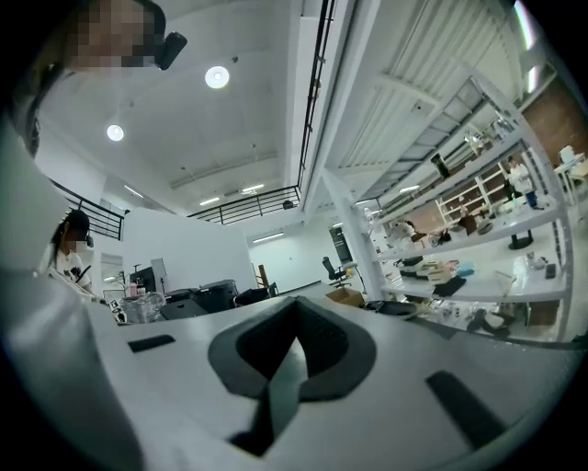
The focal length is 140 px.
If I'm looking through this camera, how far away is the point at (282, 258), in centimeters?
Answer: I'd estimate 559 cm.
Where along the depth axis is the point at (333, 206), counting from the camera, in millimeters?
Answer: It's roughly 4775 mm from the lens.
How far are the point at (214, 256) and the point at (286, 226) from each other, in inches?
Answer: ~144 in
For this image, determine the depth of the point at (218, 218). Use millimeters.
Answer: 4625 mm, roughly.
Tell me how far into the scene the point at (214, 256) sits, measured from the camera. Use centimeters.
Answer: The camera is 250 cm from the point at (214, 256).
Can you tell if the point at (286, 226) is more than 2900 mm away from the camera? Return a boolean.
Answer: true
